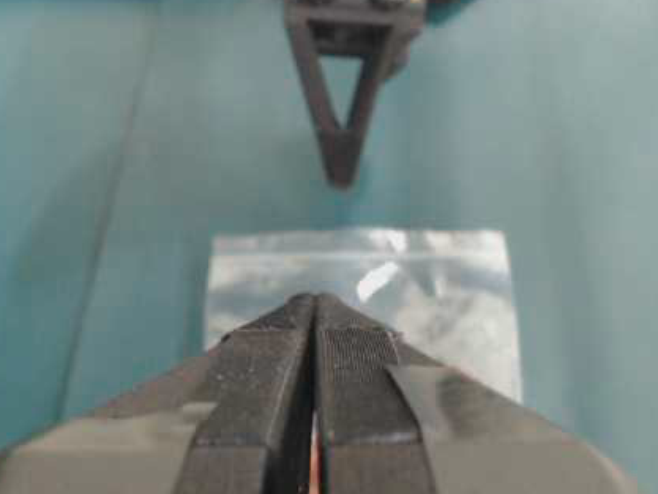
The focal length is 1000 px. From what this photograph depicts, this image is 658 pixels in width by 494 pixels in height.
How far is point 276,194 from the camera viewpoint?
50.7 cm

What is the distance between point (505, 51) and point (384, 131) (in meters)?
0.106

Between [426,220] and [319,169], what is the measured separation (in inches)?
2.64

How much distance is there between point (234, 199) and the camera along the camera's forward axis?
50.6 centimetres

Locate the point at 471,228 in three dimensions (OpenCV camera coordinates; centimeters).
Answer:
(6.8, -0.9, 48.3)

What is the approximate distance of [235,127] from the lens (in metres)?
0.550

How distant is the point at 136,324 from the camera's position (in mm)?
446

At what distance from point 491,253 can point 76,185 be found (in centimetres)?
21.6

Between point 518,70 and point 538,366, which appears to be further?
point 518,70

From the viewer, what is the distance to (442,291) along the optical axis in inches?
17.74

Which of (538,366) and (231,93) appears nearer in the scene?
(538,366)

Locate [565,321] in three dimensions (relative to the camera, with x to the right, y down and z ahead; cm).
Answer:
(10.3, 3.2, 43.7)

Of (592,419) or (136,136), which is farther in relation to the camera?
(136,136)

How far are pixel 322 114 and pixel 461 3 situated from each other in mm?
231

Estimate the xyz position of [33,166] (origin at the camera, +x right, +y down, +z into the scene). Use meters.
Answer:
(-0.156, -0.043, 0.535)

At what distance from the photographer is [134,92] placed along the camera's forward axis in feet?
1.912

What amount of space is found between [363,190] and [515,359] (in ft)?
0.429

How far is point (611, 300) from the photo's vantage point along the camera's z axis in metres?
0.445

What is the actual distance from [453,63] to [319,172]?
0.408 ft

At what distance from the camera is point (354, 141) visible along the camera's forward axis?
0.450m

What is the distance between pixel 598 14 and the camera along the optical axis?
0.620m
